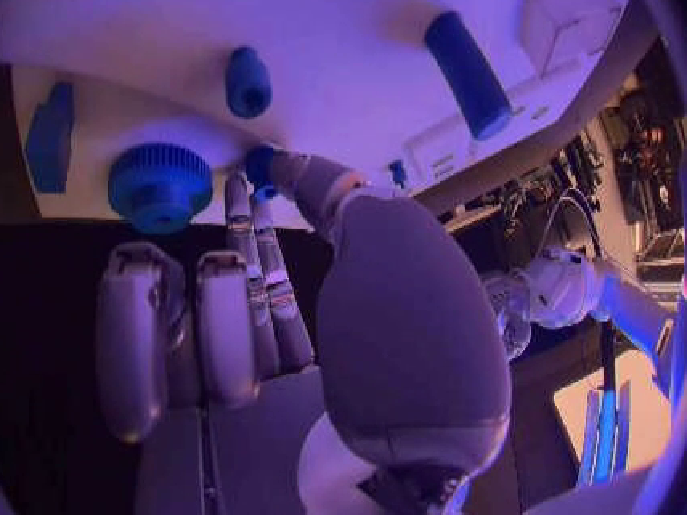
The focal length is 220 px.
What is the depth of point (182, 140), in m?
0.090
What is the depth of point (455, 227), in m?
1.392
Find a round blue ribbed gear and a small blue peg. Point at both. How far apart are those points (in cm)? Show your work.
Round blue ribbed gear: pixel (159, 183), depth ≈ 9.0 cm
Small blue peg: pixel (259, 161), depth ≈ 11.9 cm
Gap in the image plane ≈ 4.8 cm
Depth gap = 11.9 − 9.0 = 2.9 cm
Total distance = √(gap in the image plane² + depth gap²) = √(4.8² + 2.9²) = 5.6 cm
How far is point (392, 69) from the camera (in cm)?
8.2
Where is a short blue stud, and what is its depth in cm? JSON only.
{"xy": [246, 81], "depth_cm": 5.1}
